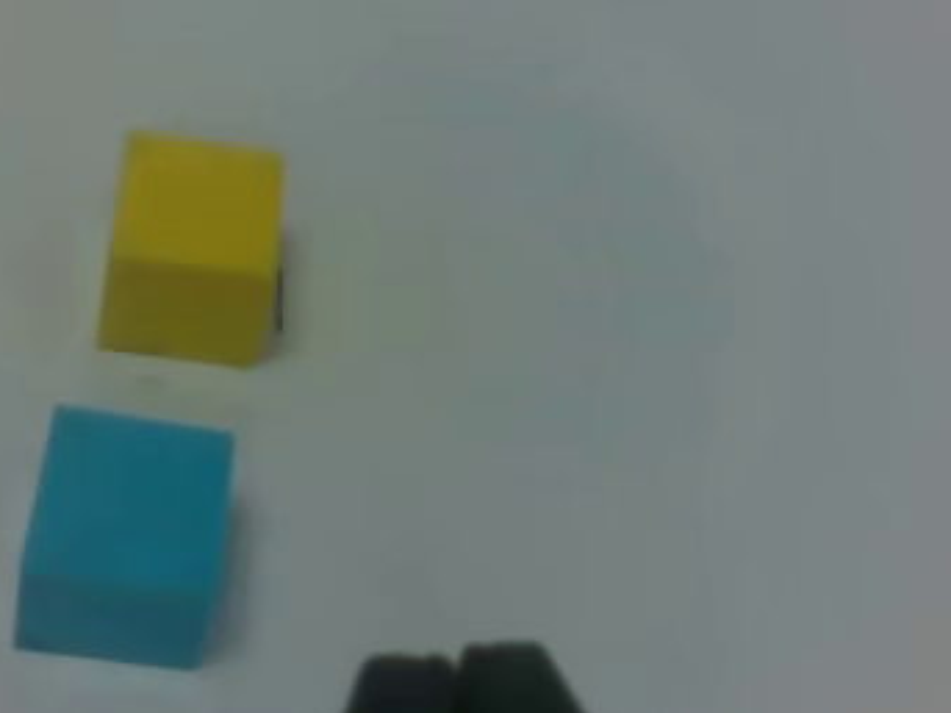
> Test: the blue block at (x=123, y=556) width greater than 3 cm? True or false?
True
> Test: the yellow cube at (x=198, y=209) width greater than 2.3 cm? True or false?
True
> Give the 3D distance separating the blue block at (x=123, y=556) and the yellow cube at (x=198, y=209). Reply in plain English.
Going straight from the blue block at (x=123, y=556) to the yellow cube at (x=198, y=209) covers 0.094 m.
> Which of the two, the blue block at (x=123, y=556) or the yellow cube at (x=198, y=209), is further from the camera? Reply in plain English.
Of the blue block at (x=123, y=556) and the yellow cube at (x=198, y=209), the more remote from the camera is the yellow cube.
